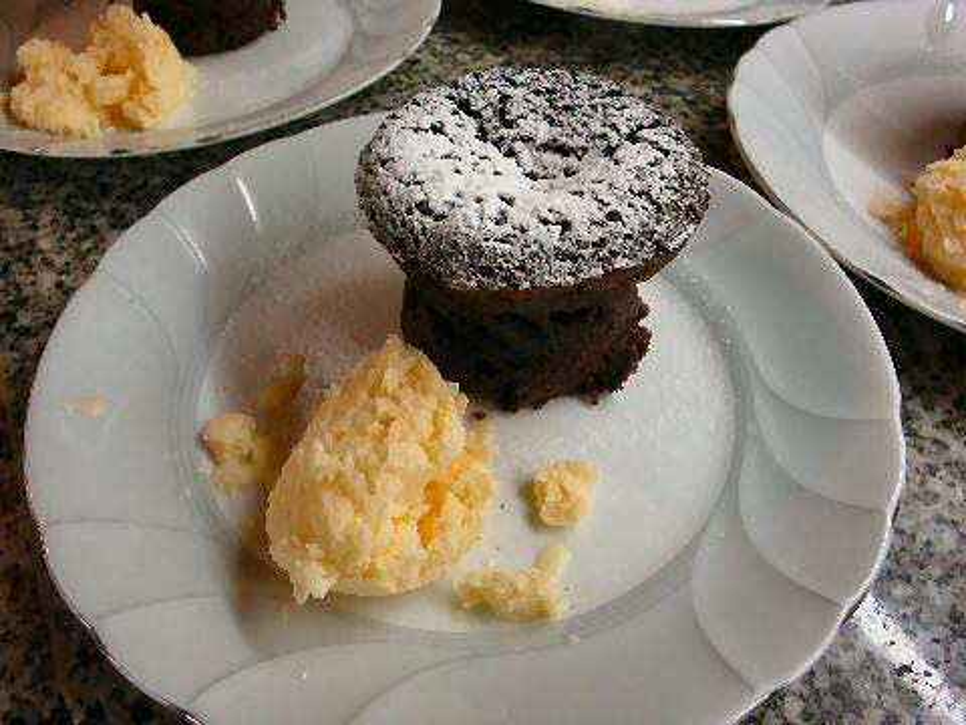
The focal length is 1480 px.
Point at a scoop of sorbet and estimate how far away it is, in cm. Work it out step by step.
Pixel: (381, 482)
Opposite edges: (300, 603), (443, 379)
Size in pixels = sqrt((443 - 300)^2 + (603 - 379)^2) = 266 px
True size: about 5.7 cm
Depth = focal length * true size / size in pixels = 1480 * 5.7 / 266 = 31.7 cm
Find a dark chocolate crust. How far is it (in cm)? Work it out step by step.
Pixel: (530, 182)
Opposite edges: (357, 182), (707, 182)
Size in pixels = 707 - 357 = 350 px
True size: about 8.1 cm
Depth = focal length * true size / size in pixels = 1480 * 8.1 / 350 = 34.3 cm
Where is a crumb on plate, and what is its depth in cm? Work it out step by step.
Pixel: (518, 589)
Opposite edges: (457, 595), (558, 583)
Size in pixels = sqrt((558 - 457)^2 + (595 - 583)^2) = 102 px
True size: about 2.2 cm
Depth = focal length * true size / size in pixels = 1480 * 2.2 / 102 = 31.9 cm
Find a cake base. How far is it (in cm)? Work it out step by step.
Pixel: (528, 339)
Opposite edges: (403, 331), (647, 347)
Size in pixels = sqrt((647 - 403)^2 + (347 - 331)^2) = 245 px
True size: about 5.9 cm
Depth = focal length * true size / size in pixels = 1480 * 5.9 / 245 = 35.6 cm
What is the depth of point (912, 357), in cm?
39.0
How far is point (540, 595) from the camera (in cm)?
31.5
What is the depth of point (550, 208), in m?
0.33
